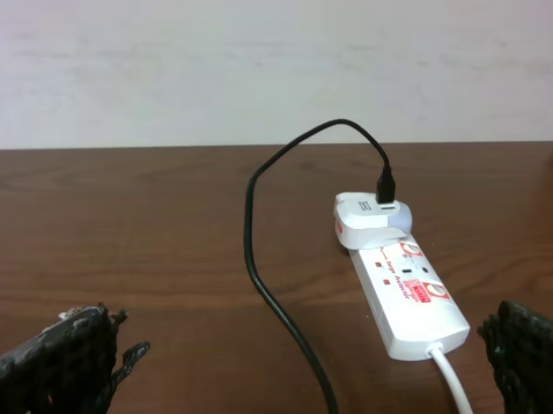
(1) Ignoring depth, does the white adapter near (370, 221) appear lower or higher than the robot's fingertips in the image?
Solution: higher
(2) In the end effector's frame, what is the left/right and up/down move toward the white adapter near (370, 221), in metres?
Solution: right by 0.07, down by 0.09
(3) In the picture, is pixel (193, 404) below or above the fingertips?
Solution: below
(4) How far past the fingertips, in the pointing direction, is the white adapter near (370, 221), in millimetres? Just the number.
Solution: 233
